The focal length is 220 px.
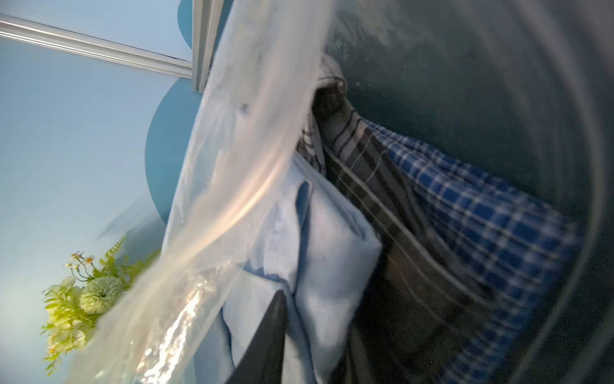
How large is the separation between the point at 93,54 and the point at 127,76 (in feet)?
0.228

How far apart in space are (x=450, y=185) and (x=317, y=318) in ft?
0.192

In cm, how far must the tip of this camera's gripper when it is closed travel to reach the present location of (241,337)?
5.8

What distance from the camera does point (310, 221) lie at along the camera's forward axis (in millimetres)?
81

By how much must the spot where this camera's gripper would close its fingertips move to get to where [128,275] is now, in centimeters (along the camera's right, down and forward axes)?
(-42.5, 15.0, 42.1)

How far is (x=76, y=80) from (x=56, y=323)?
49.2cm

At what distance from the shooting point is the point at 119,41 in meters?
0.505

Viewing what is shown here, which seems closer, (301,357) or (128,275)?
(301,357)

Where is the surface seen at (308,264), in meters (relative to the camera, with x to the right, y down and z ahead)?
(0.001, 0.027, 0.079)

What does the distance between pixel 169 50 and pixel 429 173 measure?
66.1 cm

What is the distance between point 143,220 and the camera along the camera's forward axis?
23.79 inches

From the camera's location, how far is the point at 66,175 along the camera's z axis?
521mm

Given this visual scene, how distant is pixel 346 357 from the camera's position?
6.8 centimetres

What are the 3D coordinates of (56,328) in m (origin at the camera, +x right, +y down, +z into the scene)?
(-0.476, 0.255, 0.412)

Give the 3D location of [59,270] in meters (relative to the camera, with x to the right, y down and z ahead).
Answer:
(-0.607, 0.196, 0.531)

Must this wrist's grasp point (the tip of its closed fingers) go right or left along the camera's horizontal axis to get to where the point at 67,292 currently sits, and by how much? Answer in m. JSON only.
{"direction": "left", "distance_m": 0.495}

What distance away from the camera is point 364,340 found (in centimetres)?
6.8

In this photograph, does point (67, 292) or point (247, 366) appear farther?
point (67, 292)

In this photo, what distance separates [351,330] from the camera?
0.074 meters

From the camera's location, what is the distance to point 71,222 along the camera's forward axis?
53.5 centimetres

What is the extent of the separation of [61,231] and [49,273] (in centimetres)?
9.8

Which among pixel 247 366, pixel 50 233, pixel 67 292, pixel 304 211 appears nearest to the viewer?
pixel 247 366

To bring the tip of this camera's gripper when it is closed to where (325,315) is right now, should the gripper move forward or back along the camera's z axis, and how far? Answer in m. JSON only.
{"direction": "back", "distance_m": 0.024}

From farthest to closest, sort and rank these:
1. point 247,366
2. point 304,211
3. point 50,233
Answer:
1. point 50,233
2. point 304,211
3. point 247,366

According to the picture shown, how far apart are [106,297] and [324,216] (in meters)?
0.593

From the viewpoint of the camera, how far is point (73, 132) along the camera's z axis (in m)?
0.516

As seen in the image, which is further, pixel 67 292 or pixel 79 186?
pixel 79 186
